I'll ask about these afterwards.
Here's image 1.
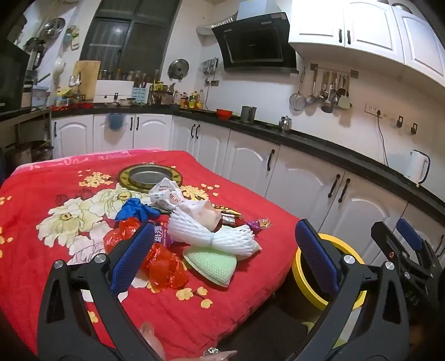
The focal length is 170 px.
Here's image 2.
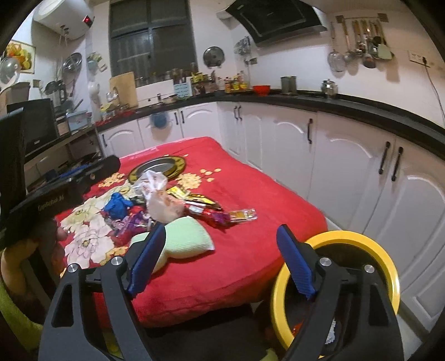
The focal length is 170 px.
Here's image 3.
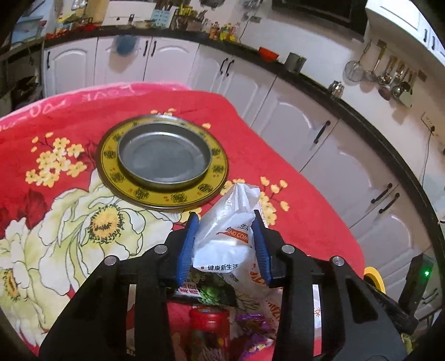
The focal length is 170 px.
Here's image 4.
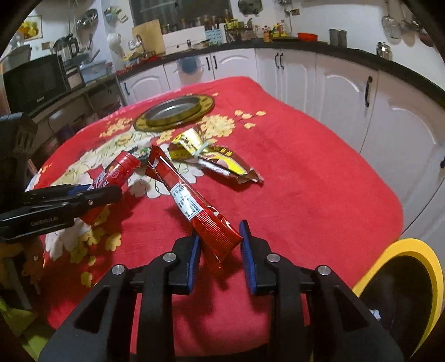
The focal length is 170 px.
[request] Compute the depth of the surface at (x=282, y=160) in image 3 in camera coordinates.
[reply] Around 354 millimetres.
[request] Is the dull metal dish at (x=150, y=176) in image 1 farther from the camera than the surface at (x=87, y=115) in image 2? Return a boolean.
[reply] False
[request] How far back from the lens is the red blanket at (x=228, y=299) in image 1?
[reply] Around 198 millimetres.
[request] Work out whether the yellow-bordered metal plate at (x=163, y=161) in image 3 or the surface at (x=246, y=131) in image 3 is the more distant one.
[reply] The surface at (x=246, y=131) in image 3.
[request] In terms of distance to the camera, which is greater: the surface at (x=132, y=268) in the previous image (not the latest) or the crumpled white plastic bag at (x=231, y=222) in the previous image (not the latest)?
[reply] The crumpled white plastic bag at (x=231, y=222) in the previous image (not the latest).
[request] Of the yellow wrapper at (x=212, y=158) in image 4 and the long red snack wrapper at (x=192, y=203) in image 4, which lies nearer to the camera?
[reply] The long red snack wrapper.
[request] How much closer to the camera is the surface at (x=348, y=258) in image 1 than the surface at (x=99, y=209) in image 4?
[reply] 88 millimetres.
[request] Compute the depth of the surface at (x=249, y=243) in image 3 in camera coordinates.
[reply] Around 109 millimetres.
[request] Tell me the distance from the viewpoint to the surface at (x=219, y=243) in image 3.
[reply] Around 106 millimetres.
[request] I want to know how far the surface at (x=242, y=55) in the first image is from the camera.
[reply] Around 1443 millimetres.
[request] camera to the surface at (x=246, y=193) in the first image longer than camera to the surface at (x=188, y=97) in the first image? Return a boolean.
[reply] False
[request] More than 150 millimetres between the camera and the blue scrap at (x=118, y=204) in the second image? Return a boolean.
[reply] True
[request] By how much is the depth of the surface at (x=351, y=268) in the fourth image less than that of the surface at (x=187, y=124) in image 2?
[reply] 1532 millimetres.
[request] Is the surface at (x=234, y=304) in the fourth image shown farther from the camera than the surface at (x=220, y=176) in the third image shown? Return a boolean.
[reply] False
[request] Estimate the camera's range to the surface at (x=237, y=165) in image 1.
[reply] Around 1159 millimetres.
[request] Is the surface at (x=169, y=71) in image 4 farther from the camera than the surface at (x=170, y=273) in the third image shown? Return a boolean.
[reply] True
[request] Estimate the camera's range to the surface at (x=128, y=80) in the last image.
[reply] Around 1157 millimetres.
